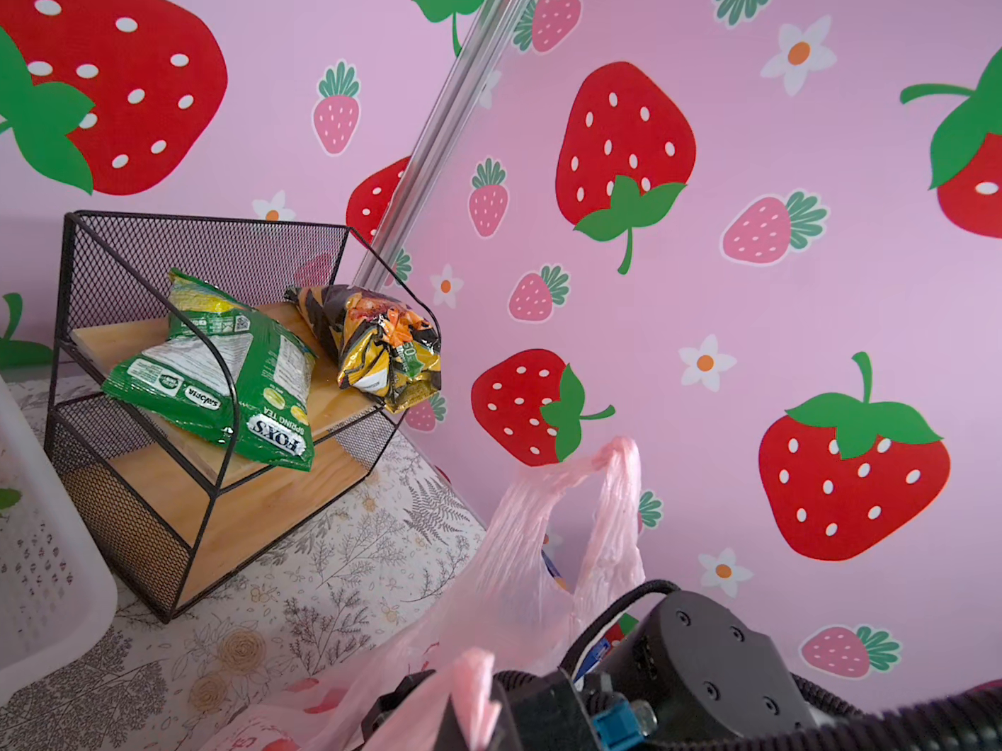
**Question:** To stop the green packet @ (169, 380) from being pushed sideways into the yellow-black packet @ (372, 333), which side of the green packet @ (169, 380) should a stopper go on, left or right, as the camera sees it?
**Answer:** right

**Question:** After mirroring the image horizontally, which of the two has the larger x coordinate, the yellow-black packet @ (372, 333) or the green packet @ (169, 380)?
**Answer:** the green packet

